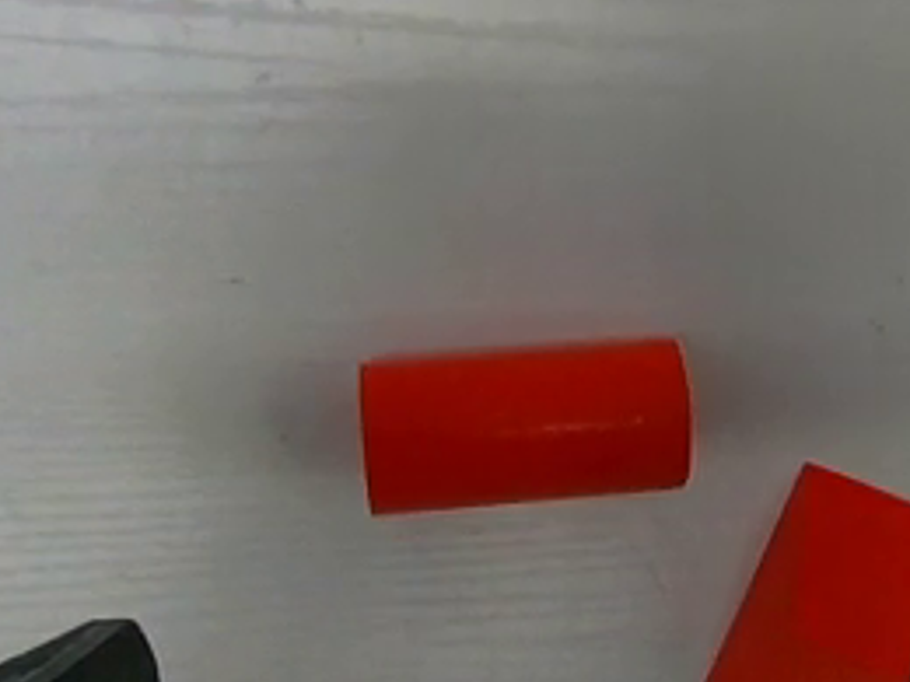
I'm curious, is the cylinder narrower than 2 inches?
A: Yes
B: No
A
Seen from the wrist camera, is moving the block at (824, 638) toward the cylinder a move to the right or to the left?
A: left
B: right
A
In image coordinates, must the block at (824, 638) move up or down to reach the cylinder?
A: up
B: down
A
